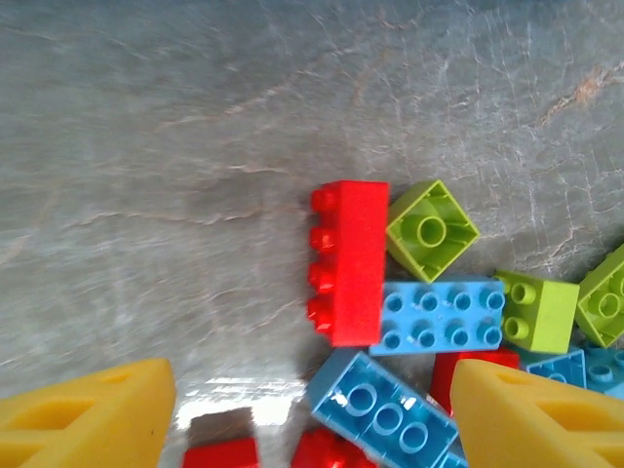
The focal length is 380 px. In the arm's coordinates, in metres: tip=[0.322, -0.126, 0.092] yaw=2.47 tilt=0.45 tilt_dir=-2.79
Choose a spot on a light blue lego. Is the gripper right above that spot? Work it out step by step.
Light blue lego: at (605, 361)
Where the gripper would land: (269, 301)
Error right in the picture ≈ 0.164 m
Error up in the picture ≈ -0.038 m
Picture right, in the arm's axes = (cos(yaw), sin(yaw)) = (cos(2.47), sin(2.47)) = (-0.783, 0.622)
Picture up, in the arm's axes = (-sin(yaw), cos(yaw)) = (-0.622, -0.783)
Move = error right · picture right + error up · picture up = 0.164 · (-0.783, 0.622) + (-0.038) · (-0.622, -0.783) = (-0.105, 0.132) m
New position = tip + move = (0.322, -0.126) + (-0.105, 0.132) = (0.217, 0.006) m
Length of the move = √((-0.105)² + 0.132²) = 0.169 m
Lined up (within 0.02 m)? 0.169 ≥ 0.02, so no
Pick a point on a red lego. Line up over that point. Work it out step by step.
Red lego: at (347, 239)
Where the gripper would land: (269, 301)
Error right in the picture ≈ 0.025 m
Error up in the picture ≈ 0.029 m
Picture right, in the arm's axes = (cos(yaw), sin(yaw)) = (cos(2.47), sin(2.47)) = (-0.783, 0.622)
Picture up, in the arm's axes = (-sin(yaw), cos(yaw)) = (-0.622, -0.783)
Move = error right · picture right + error up · picture up = 0.025 · (-0.783, 0.622) + 0.029 · (-0.622, -0.783) = (-0.038, -0.007) m
New position = tip + move = (0.322, -0.126) + (-0.038, -0.007) = (0.284, -0.133) m
Length of the move = √((-0.038)² + (-0.007)²) = 0.039 m
Lined up before moving (within 0.02 m)? 0.039 ≥ 0.02, so no
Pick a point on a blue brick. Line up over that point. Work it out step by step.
Blue brick: at (356, 397)
Where the gripper would land: (269, 301)
Error right in the picture ≈ 0.034 m
Error up in the picture ≈ -0.041 m
Picture right, in the arm's axes = (cos(yaw), sin(yaw)) = (cos(2.47), sin(2.47)) = (-0.783, 0.622)
Picture up, in the arm's axes = (-sin(yaw), cos(yaw)) = (-0.622, -0.783)
Move = error right · picture right + error up · picture up = 0.034 · (-0.783, 0.622) + (-0.041) · (-0.622, -0.783) = (-0.001, 0.053) m
New position = tip + move = (0.322, -0.126) + (-0.001, 0.053) = (0.321, -0.073) m
Length of the move = √((-0.001)² + 0.053²) = 0.053 m
Lined up before moving (within 0.02 m)? 0.053 ≥ 0.02, so no
